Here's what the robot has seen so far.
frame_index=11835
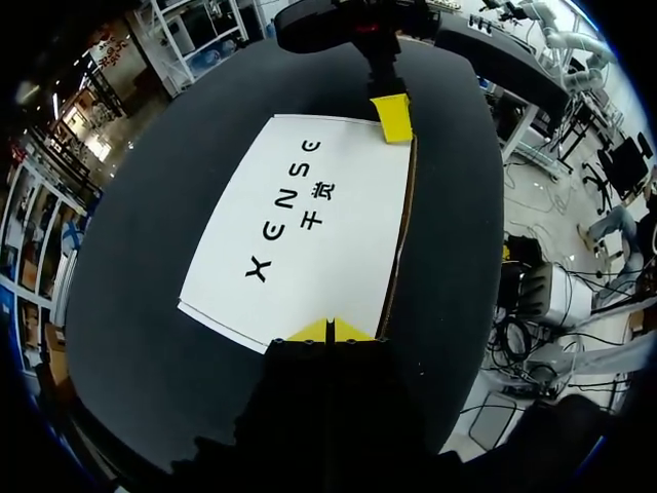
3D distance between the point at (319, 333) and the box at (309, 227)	2.6 in
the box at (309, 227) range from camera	5.4 in
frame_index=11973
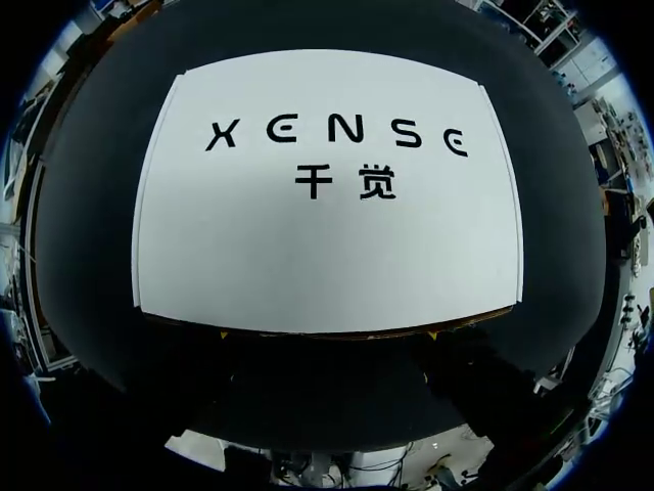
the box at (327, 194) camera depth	2.9 in
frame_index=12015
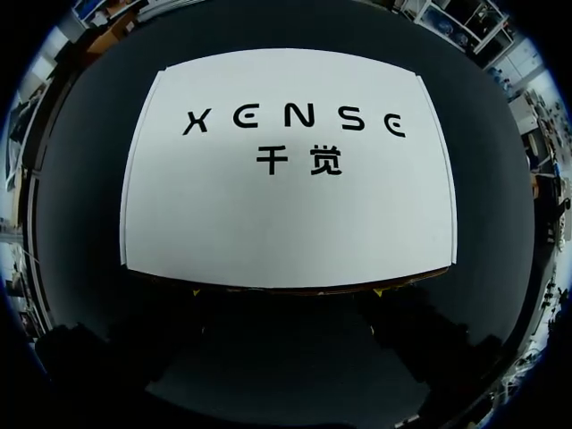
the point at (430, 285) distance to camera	4.5 in
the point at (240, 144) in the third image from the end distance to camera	9.2 in
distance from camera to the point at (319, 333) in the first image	3.9 in
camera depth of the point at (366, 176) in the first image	5.7 in
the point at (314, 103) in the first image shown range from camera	9.8 in
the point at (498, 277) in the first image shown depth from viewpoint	5.7 in
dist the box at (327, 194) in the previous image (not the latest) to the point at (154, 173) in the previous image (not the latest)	3.2 in
